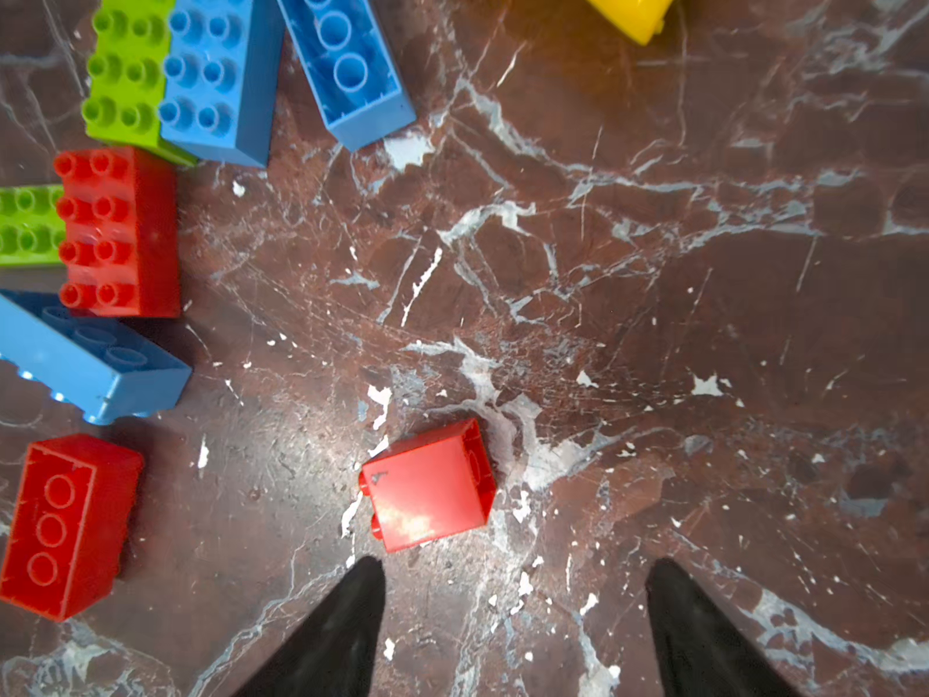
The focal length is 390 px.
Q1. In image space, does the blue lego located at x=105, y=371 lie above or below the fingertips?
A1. In the 2D image, the blue lego located at x=105, y=371 is above the fingertips.

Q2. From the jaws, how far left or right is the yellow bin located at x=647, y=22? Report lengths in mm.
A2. Should be 43 mm right.

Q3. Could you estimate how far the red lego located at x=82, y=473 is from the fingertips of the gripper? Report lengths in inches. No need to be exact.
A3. The fingertips are 8 in from the red lego located at x=82, y=473.

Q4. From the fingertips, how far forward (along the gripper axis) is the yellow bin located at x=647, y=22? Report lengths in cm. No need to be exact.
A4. The yellow bin located at x=647, y=22: 10 cm.

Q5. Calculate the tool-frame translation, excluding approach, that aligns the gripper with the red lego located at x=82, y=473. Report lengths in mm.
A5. Aligning the claw with the red lego located at x=82, y=473 in the end effector's frame takes 182 mm left and 29 mm down.

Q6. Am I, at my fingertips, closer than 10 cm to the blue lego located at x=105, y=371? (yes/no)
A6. no

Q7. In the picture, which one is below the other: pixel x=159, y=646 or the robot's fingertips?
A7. Pixel x=159, y=646 appears below the robot's fingertips in the picture.

